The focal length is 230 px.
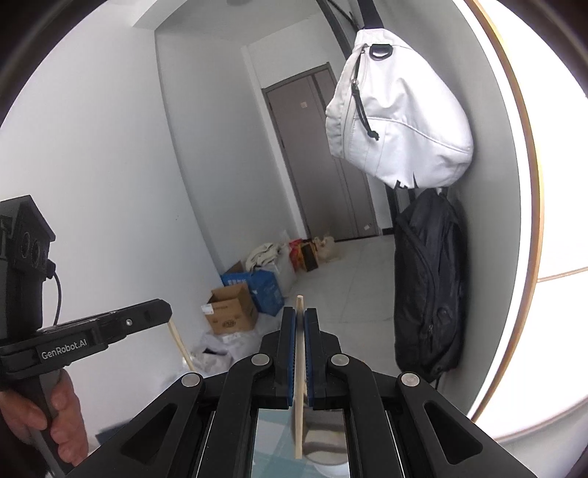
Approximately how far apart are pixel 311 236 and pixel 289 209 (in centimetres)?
44.3

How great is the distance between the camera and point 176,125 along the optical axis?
1205mm

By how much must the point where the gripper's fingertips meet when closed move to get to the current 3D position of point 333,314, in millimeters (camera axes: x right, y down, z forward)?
(206, 335, 1265)

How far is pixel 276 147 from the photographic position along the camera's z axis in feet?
7.903

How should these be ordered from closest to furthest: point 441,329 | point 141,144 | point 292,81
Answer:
point 441,329
point 141,144
point 292,81

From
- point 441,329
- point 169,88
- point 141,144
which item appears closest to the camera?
point 441,329

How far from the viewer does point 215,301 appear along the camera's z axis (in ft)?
4.285

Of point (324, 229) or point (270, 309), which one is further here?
point (324, 229)

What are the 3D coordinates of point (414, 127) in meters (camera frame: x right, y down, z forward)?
(0.151, -0.170, 0.238)

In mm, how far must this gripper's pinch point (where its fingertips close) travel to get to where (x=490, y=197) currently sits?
279

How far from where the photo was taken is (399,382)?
0.210 feet

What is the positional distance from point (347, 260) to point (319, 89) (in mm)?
1873

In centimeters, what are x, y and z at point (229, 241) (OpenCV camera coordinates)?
(-53.6, -11.0, 166.2)

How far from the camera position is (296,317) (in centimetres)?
11.5

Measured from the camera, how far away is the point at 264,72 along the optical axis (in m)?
2.049

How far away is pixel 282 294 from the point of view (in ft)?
5.430

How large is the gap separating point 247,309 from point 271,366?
1.239 metres

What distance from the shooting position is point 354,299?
1.467 meters

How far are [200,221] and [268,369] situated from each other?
4.970 feet

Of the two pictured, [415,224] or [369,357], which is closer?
[415,224]

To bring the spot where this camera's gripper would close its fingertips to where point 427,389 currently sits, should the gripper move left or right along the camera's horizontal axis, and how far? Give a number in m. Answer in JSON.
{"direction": "right", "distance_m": 0.042}

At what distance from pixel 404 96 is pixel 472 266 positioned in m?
0.312

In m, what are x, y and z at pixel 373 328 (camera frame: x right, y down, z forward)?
(0.400, 0.395, 1.146)

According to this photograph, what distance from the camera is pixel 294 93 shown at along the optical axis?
209.5 centimetres

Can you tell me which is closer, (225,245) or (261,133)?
(225,245)

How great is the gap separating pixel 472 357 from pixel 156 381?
132.4 cm

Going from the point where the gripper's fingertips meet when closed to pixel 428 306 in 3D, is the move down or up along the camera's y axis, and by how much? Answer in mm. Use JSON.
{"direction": "down", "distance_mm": 56}
